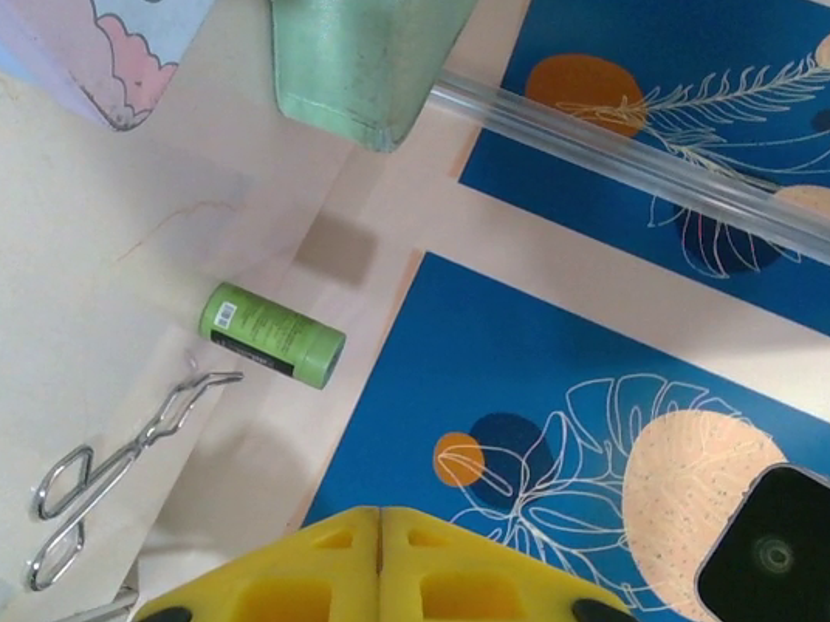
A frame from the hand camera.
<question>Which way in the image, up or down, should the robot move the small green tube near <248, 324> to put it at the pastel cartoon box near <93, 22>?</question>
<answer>Up</answer>
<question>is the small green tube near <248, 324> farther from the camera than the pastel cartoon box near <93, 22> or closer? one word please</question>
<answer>Farther</answer>
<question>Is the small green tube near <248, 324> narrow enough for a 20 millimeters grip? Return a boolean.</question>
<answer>False</answer>
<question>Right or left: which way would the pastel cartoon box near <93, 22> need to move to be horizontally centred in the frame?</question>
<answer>Right</answer>
